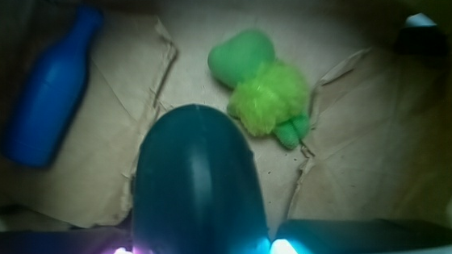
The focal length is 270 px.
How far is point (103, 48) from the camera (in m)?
0.180
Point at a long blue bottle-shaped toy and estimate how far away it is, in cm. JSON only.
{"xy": [50, 92], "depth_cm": 15.8}
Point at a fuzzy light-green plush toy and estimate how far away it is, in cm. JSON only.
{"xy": [267, 92], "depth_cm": 14.1}
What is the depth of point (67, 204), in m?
0.189
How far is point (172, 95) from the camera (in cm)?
17.9
